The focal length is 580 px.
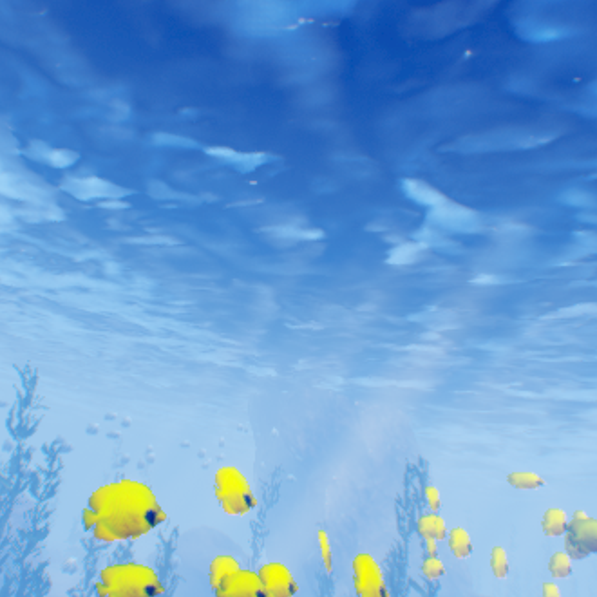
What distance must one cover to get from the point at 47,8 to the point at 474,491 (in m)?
83.1

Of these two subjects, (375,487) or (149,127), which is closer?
(149,127)

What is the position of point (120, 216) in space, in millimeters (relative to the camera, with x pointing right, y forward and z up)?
(-5296, 16731, 2401)

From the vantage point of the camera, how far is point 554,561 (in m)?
11.1

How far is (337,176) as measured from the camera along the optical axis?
13.4m

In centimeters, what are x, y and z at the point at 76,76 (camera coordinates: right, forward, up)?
(-443, 1128, 437)

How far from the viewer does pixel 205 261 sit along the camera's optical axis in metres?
19.0

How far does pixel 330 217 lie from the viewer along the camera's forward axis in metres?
15.3

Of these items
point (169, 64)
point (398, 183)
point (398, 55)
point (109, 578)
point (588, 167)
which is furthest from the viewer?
point (398, 183)

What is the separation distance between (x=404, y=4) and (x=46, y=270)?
1767 cm

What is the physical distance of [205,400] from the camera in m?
44.8

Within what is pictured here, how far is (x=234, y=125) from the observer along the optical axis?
12137 mm

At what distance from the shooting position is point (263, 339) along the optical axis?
2659cm

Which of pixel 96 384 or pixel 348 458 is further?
pixel 96 384

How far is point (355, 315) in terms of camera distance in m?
21.9

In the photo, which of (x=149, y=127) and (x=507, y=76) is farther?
(x=149, y=127)

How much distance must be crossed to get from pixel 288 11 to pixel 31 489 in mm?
14250

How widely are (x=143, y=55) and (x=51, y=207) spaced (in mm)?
7907

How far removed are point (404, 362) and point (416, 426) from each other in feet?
52.8

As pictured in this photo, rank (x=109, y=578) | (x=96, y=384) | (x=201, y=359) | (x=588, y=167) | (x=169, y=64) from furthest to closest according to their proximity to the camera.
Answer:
(x=96, y=384)
(x=201, y=359)
(x=588, y=167)
(x=169, y=64)
(x=109, y=578)

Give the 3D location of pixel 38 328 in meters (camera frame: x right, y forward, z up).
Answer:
(-14.37, 30.81, -1.67)

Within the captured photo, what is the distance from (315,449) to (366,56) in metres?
27.2

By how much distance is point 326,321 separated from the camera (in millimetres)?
22970
